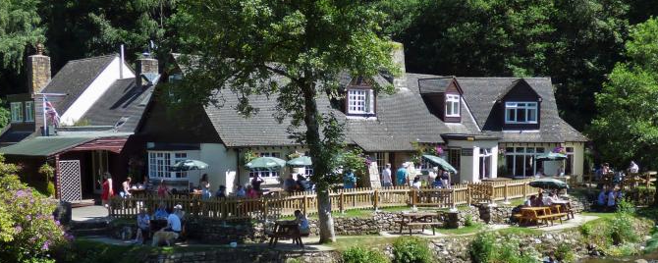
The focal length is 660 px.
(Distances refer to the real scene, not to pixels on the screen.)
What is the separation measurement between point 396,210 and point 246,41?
9.37 m

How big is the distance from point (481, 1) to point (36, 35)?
31.2 m

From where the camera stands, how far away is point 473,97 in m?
36.8

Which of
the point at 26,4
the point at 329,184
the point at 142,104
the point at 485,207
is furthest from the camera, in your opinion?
the point at 26,4

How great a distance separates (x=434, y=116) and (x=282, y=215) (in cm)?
1388

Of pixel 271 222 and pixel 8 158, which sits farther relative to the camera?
pixel 8 158

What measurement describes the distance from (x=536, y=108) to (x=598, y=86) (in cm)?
1057

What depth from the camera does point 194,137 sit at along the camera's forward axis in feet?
91.5

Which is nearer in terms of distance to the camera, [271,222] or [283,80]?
[271,222]

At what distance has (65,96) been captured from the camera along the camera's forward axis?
121ft

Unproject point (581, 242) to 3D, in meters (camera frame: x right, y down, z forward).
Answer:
(9.79, 4.32, 25.53)

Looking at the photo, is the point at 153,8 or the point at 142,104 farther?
the point at 153,8

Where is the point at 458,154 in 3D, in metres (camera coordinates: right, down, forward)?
(6.48, 1.16, 33.07)

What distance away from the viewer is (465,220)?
83.7 ft

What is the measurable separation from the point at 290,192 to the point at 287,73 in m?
5.76

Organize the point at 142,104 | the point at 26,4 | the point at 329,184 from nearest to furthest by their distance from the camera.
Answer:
1. the point at 329,184
2. the point at 142,104
3. the point at 26,4

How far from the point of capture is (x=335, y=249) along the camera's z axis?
21.2 meters

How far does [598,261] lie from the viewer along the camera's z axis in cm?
2438

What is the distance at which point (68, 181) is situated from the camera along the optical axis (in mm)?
28684

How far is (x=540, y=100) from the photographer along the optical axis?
35284 millimetres

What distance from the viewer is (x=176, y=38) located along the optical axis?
1884 inches

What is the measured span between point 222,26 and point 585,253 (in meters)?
16.3

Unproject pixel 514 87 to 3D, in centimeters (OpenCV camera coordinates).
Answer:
(986, -233, 3515)
